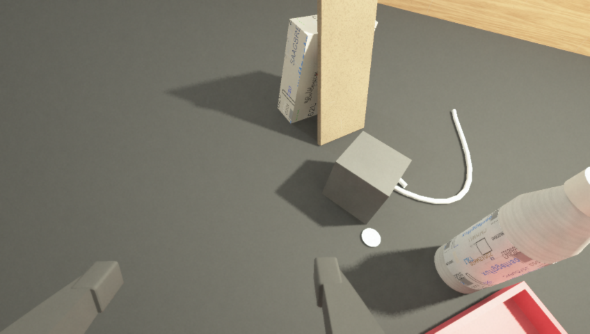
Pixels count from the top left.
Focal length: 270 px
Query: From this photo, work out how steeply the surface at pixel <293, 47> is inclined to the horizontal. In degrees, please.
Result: 90
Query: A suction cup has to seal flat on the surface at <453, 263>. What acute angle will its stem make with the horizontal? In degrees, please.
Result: 0
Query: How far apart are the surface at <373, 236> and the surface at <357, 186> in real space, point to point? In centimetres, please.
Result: 5
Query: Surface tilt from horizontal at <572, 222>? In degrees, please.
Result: 71
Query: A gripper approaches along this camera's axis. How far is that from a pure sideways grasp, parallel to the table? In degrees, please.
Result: 52
